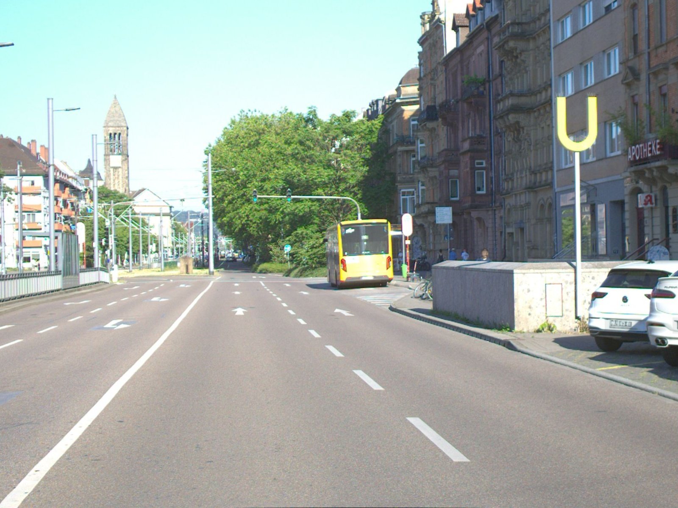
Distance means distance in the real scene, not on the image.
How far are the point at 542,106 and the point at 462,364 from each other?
58946 millimetres

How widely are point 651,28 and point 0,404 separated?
152ft

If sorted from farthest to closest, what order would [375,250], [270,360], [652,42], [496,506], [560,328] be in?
[375,250], [652,42], [560,328], [270,360], [496,506]

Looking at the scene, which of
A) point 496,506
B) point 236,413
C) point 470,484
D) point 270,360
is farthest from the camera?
point 270,360

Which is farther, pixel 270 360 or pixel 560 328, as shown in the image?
pixel 560 328

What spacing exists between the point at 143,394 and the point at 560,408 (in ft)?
15.1

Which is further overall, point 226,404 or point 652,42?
point 652,42

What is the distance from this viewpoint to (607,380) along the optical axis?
18178 mm

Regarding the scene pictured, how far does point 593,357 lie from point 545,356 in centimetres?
88

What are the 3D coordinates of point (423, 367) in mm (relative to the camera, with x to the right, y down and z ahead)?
(1192, 1584, 20320)

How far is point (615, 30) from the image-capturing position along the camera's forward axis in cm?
6346

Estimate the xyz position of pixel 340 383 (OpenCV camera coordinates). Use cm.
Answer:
(2, 156, 1761)

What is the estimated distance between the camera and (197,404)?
15.0 metres

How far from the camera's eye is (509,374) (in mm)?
19266

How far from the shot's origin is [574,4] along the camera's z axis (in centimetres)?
7169

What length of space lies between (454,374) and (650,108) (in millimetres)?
41966

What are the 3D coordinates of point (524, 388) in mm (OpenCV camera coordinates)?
(2170, 1567, 16939)

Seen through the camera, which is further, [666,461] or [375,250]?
[375,250]

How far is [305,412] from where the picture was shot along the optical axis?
14227mm

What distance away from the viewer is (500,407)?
14.7 metres

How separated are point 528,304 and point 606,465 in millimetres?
16800

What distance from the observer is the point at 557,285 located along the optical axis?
90.2 feet

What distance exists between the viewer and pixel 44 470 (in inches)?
404
